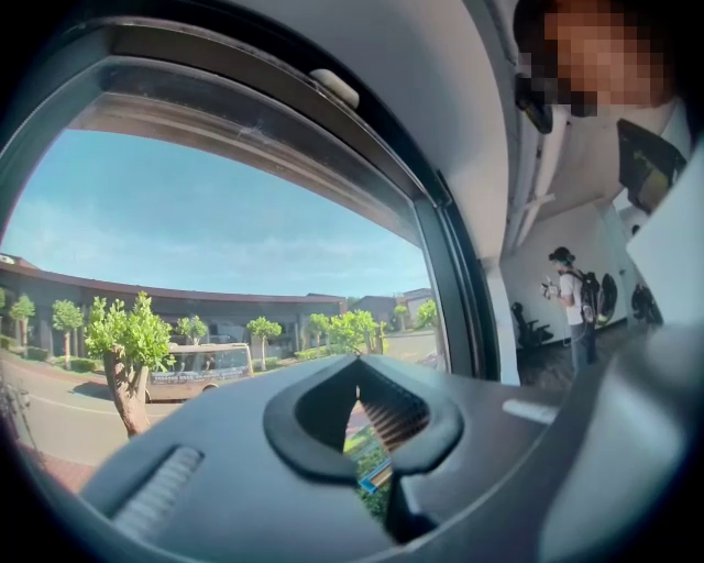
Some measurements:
For the log: distance between the spot at pixel (449, 180) and the spot at pixel (494, 239), in millimetres? Leave out the unit.

763

Checking: how far is the spot at pixel (484, 209) from my camera right now, in millimetres? Leave out the unit.

592

For this image, is the camera closer to the spot at pixel (470, 264) or not, when compared with the spot at pixel (402, 378)? Answer yes or no.

no

Quick one: depth of the spot at pixel (494, 239), in millimetres? Leave out the unit.

892

Work out how far the spot at pixel (399, 428) is from the camera's viewpoint. [millimetres] Leave out the unit.

69

